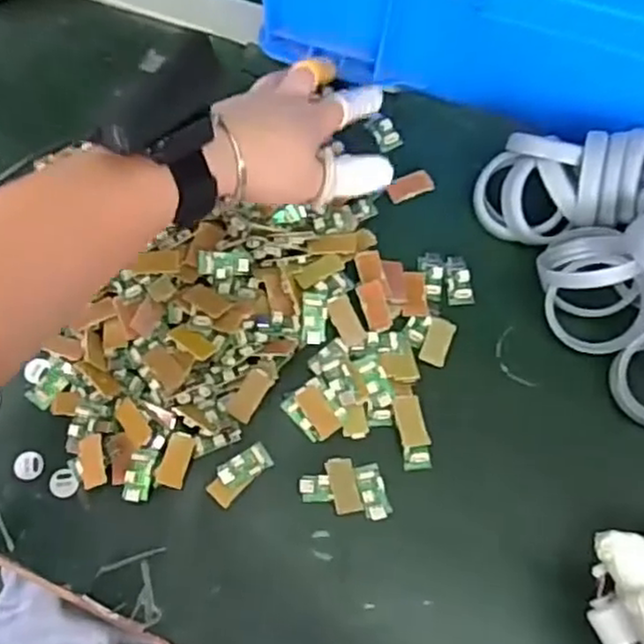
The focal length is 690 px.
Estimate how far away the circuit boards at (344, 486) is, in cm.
39.7
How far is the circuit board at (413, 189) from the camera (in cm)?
46.8
